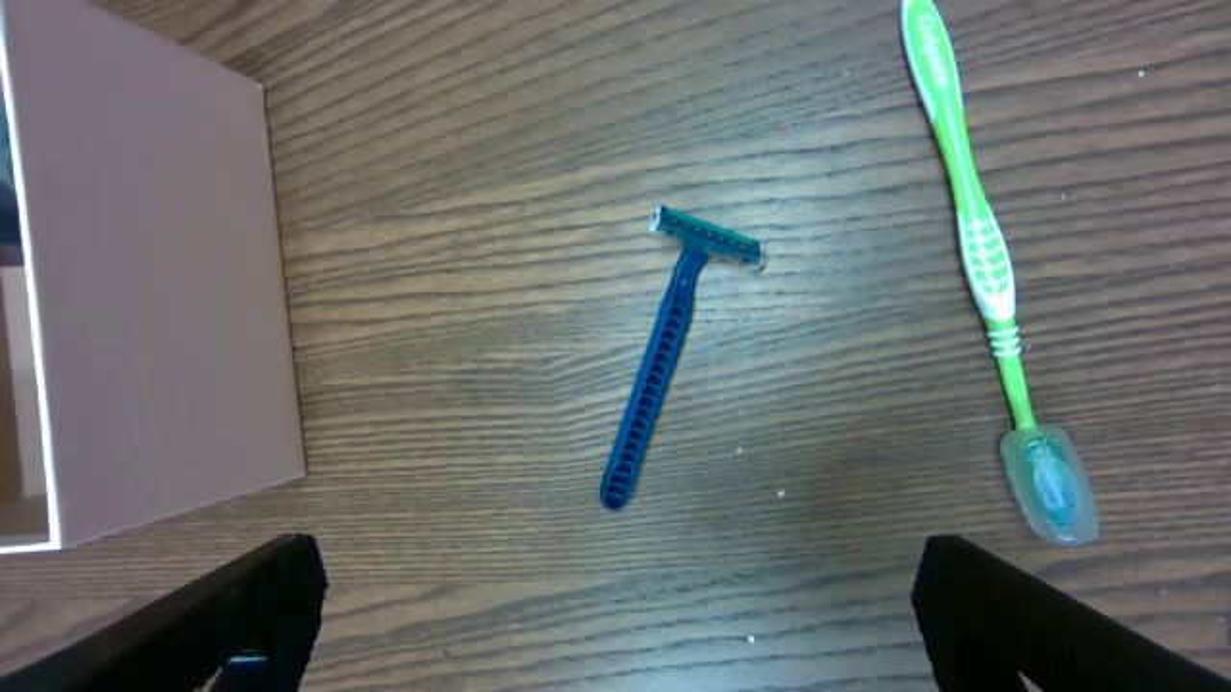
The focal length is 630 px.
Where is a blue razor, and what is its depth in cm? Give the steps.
Location: (706, 239)
Edge pixels: (606, 506), (713, 226)
Size in pixels = sqrt((713 - 606)**2 + (506 - 226)**2) = 300 px
True size ~ 11.4 cm
Depth = focal length * true size / size in pixels = 630 * 11.4 / 300 = 23.9 cm
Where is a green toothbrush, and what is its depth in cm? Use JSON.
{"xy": [1045, 469], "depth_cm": 19.0}
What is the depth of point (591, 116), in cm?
25.1
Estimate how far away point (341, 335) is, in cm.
28.3
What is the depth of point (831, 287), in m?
0.227
